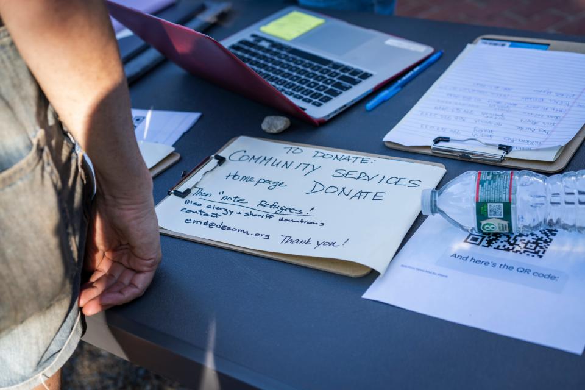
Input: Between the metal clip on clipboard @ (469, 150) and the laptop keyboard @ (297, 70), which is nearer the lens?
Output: The metal clip on clipboard sits closer.
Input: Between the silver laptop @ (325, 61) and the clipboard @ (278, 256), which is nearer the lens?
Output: The clipboard sits closer.
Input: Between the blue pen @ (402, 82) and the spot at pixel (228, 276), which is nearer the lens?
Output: The spot at pixel (228, 276) sits closer.
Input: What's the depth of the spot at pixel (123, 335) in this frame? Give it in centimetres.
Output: That's 98.2cm.
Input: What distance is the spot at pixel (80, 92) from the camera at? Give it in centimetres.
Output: 90.2cm or so.
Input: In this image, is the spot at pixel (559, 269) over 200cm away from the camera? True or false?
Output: False.
